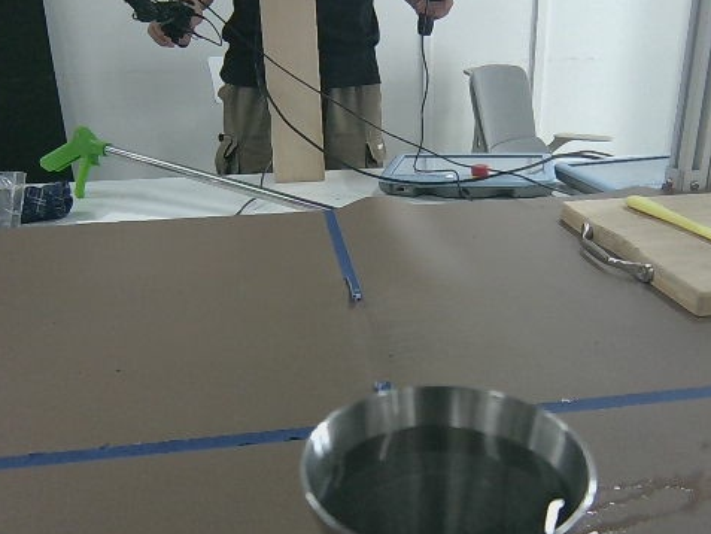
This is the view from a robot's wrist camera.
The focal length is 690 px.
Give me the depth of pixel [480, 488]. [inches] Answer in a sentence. Seen from the camera, pixel [480, 488] lies at a depth of 5.5 in.
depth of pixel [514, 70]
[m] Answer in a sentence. The range from the camera to pixel [514, 70] is 2.318 m.
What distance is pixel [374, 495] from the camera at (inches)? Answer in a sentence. In this image, the depth of pixel [374, 495] is roughly 5.5 in.
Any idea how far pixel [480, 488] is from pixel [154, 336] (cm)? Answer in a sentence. Between pixel [480, 488] and pixel [154, 336], the distance is 33.7 cm.
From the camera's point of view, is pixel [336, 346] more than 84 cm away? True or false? False.
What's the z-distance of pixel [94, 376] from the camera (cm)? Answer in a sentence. Pixel [94, 376] has a depth from the camera of 39.3 cm.
